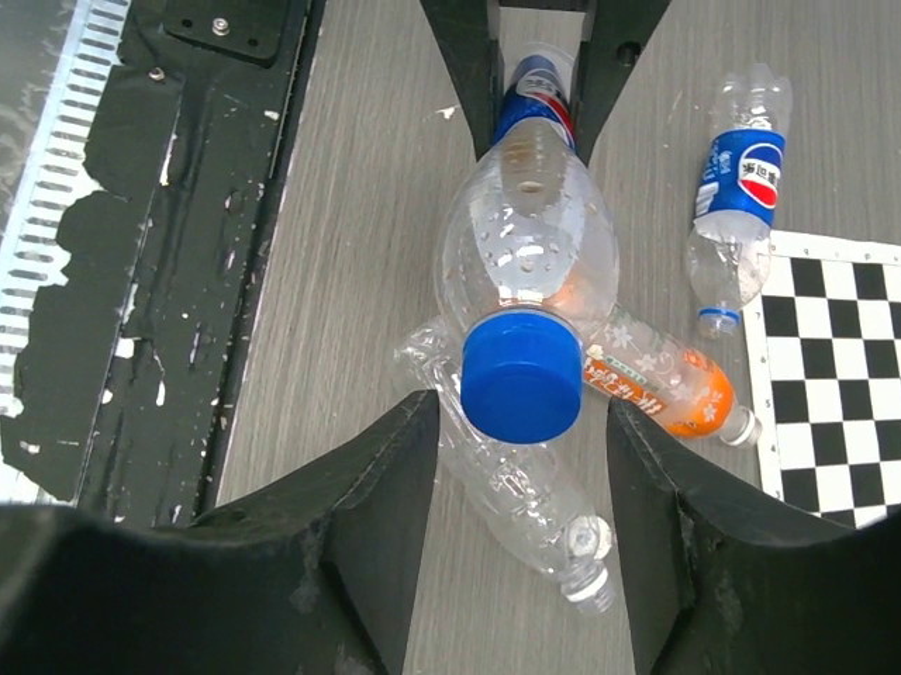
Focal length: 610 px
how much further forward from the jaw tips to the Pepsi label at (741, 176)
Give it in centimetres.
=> approx. 31.5 cm
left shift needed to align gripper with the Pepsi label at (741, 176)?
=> no
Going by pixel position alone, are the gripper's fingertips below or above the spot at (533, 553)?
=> above
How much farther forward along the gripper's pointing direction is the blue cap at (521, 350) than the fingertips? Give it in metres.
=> approx. 0.006 m
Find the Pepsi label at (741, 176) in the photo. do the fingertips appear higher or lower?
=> lower
